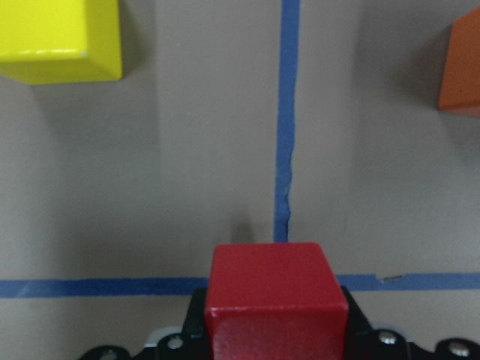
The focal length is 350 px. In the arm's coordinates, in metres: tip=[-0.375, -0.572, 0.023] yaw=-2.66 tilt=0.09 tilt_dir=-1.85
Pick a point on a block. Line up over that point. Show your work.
Block: at (277, 307)
Where the gripper would land: (268, 306)
Error right in the picture ≈ -0.002 m
Error up in the picture ≈ 0.014 m
Picture right, in the arm's axes = (cos(yaw), sin(yaw)) = (cos(-2.66), sin(-2.66)) = (-0.886, -0.463)
Picture up, in the arm's axes = (-sin(yaw), cos(yaw)) = (0.463, -0.886)
Move = error right * picture right + error up * picture up = -0.002 * (-0.886, -0.463) + 0.014 * (0.463, -0.886) = (0.008, -0.011) m
New position = tip + move = (-0.375, -0.572) + (0.008, -0.011) = (-0.367, -0.583) m
Distance to move = sqrt(0.008^2 + (-0.011)^2) = 0.014 m
Lined up to begin with (within 0.02 m)? 0.014 < 0.02, so yes
